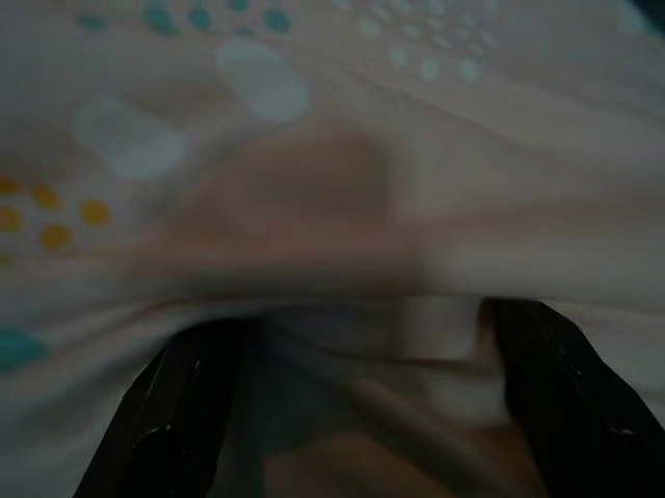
**Using depth, how far is point (132,167) from point (370,32)? Say it as you would aloud.**
seven centimetres

**How far off is point (378,133) from point (31,443)? Say it as you would aloud.**
nine centimetres

**Range to point (32,176)? Say it as you would aloud.**
eight centimetres

**Does point (132,167) fall at a range of less than 10 centimetres from the camera? Reply YES or NO.**
YES

